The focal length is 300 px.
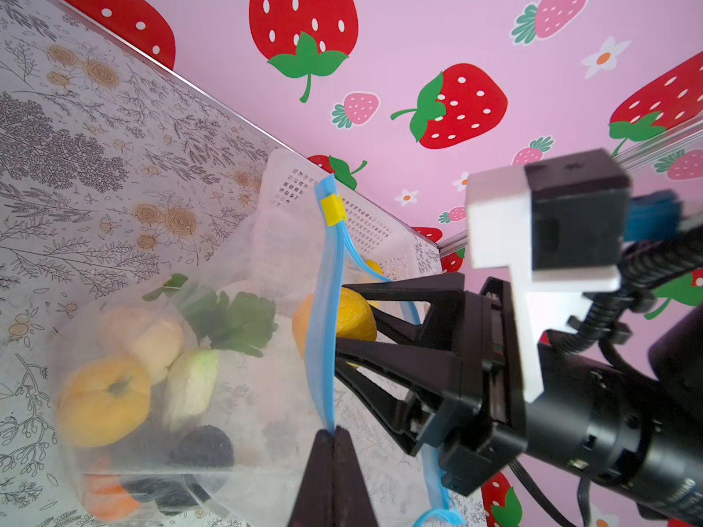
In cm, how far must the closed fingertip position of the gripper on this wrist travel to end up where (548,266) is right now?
9.6

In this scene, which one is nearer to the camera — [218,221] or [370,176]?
[218,221]

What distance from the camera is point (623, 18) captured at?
51.0 centimetres

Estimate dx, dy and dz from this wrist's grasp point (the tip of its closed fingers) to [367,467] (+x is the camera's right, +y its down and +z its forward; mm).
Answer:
(32, 268, 398)

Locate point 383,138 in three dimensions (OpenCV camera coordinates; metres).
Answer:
(0.066, -0.256, 0.666)

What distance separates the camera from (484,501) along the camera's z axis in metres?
0.733

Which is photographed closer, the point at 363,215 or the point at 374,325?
the point at 374,325

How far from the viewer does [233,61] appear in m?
0.514

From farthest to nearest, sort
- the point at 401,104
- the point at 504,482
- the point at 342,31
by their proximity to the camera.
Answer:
the point at 504,482
the point at 401,104
the point at 342,31

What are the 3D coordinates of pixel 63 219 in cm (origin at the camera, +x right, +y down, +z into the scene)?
(-32.9, -4.7, 31.8)

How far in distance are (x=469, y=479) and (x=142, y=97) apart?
1.911ft

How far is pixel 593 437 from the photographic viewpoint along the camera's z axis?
14.1cm

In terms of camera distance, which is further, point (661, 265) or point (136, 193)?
point (136, 193)

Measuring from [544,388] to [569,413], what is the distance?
14mm

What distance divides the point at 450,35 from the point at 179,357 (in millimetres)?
591

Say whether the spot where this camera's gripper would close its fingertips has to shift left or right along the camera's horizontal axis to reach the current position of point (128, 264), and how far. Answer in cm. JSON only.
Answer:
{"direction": "left", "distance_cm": 26.9}

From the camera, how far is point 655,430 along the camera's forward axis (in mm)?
138

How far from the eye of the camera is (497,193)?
0.109 m

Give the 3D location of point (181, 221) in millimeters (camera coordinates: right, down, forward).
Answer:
(-246, -55, 412)

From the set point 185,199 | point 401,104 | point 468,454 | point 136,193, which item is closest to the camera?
point 468,454

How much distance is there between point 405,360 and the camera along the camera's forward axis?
14.4 centimetres

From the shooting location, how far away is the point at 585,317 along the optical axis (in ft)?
0.439

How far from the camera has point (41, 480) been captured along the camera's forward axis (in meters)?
0.239

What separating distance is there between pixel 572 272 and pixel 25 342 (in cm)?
42.9

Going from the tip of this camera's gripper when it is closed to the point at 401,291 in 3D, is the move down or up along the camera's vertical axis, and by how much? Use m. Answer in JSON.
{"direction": "up", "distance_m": 0.038}

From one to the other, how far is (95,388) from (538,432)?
0.295m

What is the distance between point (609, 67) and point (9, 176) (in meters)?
0.901
